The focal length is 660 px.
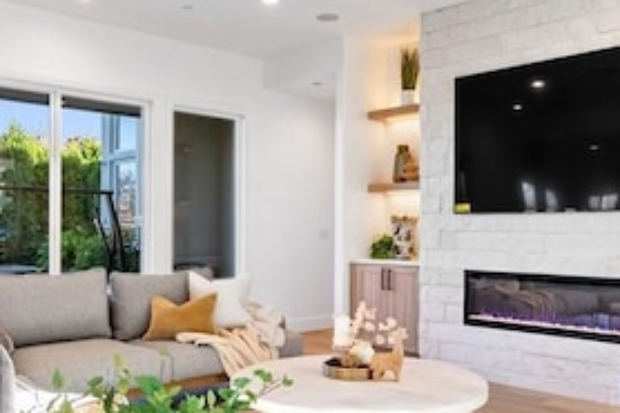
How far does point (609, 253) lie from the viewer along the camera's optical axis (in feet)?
14.8

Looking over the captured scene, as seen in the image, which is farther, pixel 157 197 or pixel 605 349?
pixel 157 197

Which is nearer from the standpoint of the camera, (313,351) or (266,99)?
(313,351)

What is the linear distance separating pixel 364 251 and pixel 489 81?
6.77 feet

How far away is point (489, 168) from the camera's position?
520cm

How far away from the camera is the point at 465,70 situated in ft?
17.5

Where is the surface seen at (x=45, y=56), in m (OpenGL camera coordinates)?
(-2.27, 1.28, -5.68)

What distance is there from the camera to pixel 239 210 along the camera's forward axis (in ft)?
22.9

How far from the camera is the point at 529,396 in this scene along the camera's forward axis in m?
4.64

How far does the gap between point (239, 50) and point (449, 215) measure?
9.55 feet

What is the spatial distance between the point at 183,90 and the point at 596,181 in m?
3.96

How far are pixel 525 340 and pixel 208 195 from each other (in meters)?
3.57

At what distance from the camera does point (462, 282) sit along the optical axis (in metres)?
5.36

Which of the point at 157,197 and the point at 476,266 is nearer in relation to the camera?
the point at 476,266

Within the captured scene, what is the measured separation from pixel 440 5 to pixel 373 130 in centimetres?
147

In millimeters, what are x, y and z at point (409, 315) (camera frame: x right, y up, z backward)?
(900, -988, -5898)

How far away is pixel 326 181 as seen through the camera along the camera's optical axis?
782 centimetres

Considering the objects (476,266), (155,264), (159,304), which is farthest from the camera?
(155,264)

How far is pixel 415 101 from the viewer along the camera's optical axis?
6.23 m

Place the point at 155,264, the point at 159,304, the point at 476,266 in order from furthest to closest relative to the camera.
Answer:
the point at 155,264
the point at 476,266
the point at 159,304

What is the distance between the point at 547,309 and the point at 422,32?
2.52 metres

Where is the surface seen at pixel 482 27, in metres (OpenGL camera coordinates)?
(1.38, 1.42, -5.23)

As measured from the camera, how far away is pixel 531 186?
16.2ft
